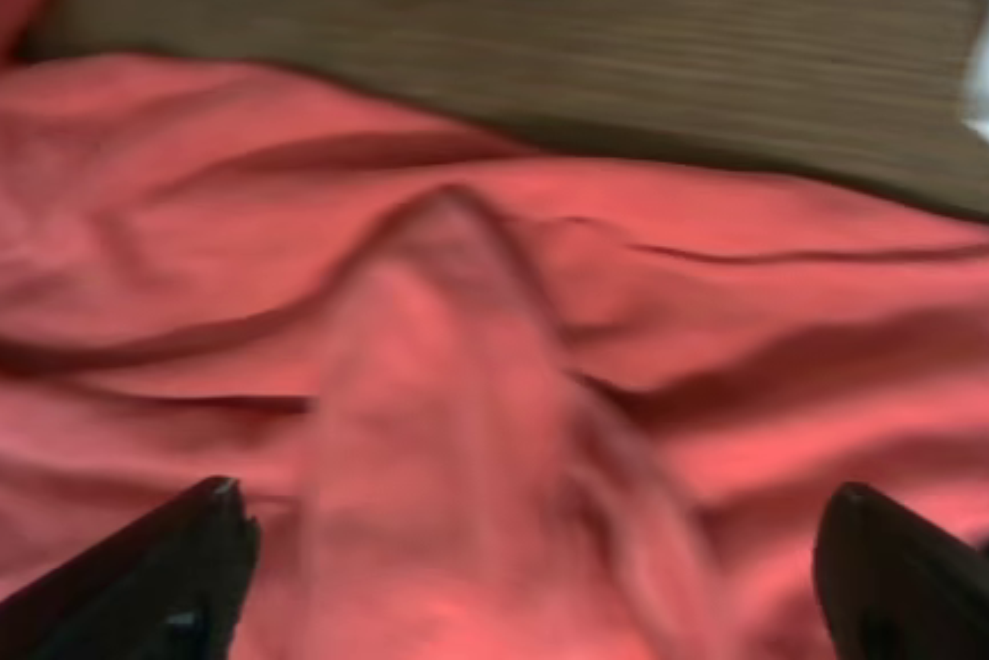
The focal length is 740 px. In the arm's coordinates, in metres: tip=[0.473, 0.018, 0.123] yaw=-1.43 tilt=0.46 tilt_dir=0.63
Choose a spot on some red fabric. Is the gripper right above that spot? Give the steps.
Red fabric: at (542, 371)
Spot straight below the gripper: (633, 353)
Gap right in the picture ≈ -0.028 m
Gap up in the picture ≈ -0.007 m
Picture right, in the arm's axes = (cos(yaw), sin(yaw)) = (cos(-1.43), sin(-1.43)) = (0.140, -0.990)
Picture up, in the arm's axes = (-sin(yaw), cos(yaw)) = (0.990, 0.140)
Move = gap right × picture right + gap up × picture up = -0.028 × (0.140, -0.990) + (-0.007) × (0.990, 0.140) = (-0.011, 0.027) m
Goal = tip + move = (0.473, 0.018) + (-0.011, 0.027) = (0.462, 0.045) m
Distance to move = √((-0.011)² + 0.027²) = 0.029 m
Lined up (within 0.02 m)? 0.029 ≥ 0.02, so no
